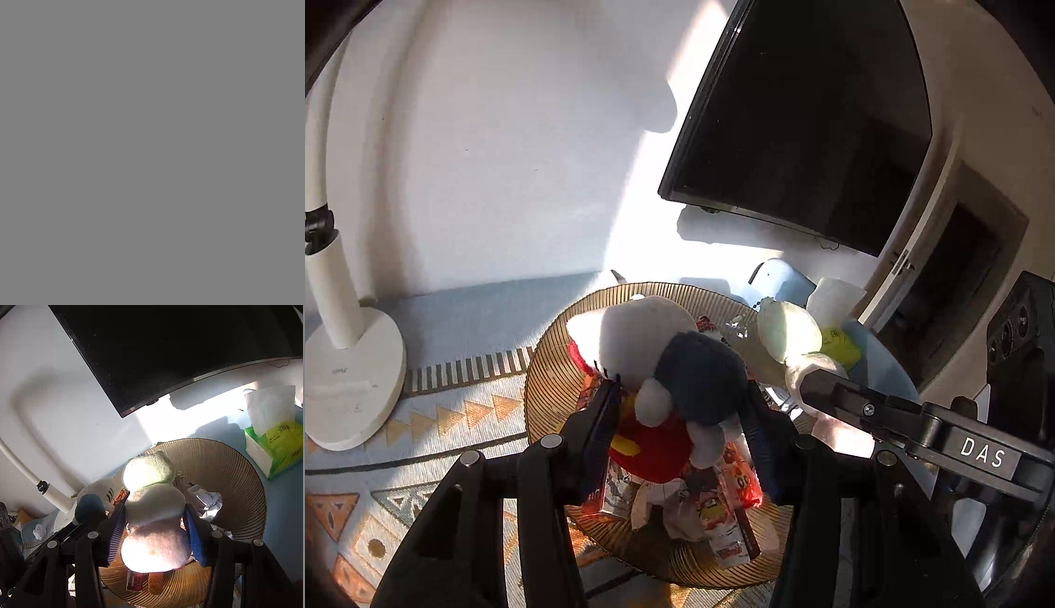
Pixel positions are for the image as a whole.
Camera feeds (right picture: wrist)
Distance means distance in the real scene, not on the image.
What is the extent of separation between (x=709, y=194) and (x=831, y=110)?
0.694 feet

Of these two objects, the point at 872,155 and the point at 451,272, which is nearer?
the point at 451,272

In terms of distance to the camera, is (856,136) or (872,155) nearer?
(856,136)

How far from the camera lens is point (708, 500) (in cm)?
13.3

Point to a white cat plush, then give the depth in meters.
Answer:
(642, 336), 0.115 meters

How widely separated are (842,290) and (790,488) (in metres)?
0.374

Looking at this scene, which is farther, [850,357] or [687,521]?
[850,357]

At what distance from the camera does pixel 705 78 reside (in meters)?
0.177

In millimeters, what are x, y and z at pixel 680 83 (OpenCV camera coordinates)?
(4, -260, 252)

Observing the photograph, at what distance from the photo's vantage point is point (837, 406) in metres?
0.115

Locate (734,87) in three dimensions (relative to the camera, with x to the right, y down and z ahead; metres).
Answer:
(0.049, -0.188, 0.184)

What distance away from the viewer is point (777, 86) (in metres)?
0.199

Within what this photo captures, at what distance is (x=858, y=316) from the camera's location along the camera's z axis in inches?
62.50

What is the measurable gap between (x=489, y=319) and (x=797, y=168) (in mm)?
385

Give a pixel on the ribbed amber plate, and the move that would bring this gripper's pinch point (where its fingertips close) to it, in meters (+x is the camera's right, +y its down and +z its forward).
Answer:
[548,374], offset (-0.084, 0.006, 0.043)

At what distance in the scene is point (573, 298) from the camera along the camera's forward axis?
32.6 centimetres

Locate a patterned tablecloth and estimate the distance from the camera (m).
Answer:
(446, 420), 0.159 m

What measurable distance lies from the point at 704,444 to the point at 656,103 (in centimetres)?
32.4

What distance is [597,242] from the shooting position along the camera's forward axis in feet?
1.135

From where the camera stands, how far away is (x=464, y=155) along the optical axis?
18.1cm
